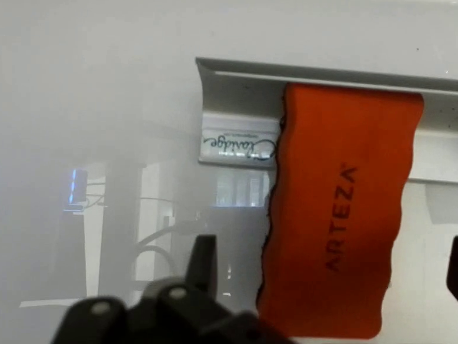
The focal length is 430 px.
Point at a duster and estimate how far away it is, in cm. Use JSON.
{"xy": [341, 207], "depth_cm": 18.1}
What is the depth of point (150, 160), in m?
0.24
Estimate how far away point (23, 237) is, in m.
0.23
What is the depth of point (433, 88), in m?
0.17
